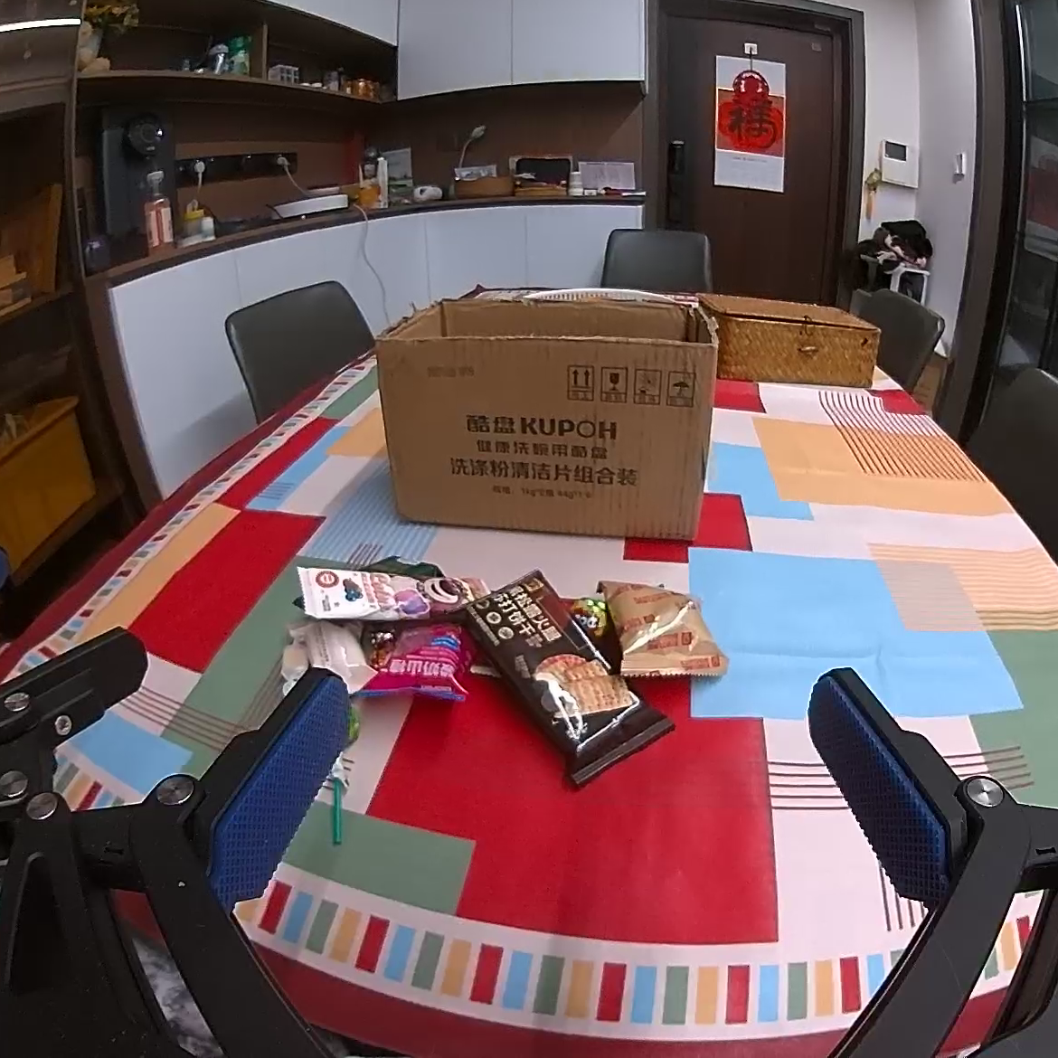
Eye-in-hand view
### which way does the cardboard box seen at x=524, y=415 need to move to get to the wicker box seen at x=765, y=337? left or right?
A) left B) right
B

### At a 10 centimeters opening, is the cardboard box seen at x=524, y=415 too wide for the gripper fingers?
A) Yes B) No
A

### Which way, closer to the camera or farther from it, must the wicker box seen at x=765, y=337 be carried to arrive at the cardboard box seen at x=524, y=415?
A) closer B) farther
A

